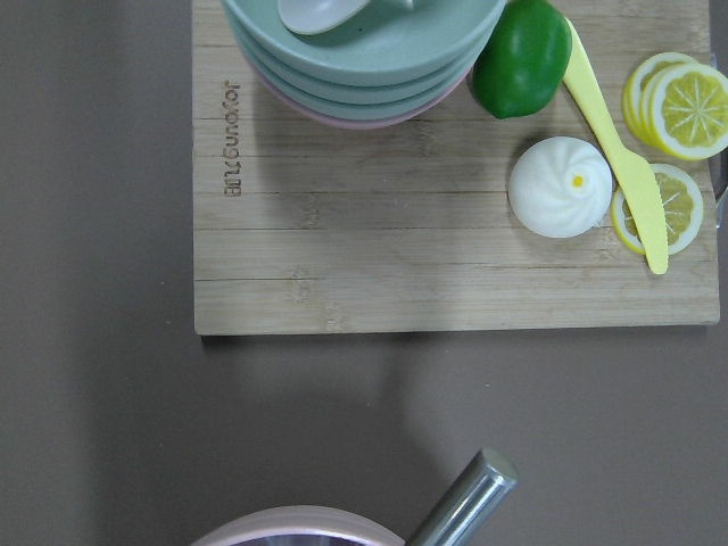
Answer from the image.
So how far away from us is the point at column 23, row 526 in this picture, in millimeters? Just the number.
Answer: 326
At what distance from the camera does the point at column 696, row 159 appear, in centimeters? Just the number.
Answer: 32.2
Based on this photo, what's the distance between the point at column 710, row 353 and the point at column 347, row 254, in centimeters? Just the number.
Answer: 24.8
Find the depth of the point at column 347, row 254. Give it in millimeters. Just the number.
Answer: 323
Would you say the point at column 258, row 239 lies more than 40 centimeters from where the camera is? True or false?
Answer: false
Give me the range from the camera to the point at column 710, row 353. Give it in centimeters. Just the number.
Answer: 34.6
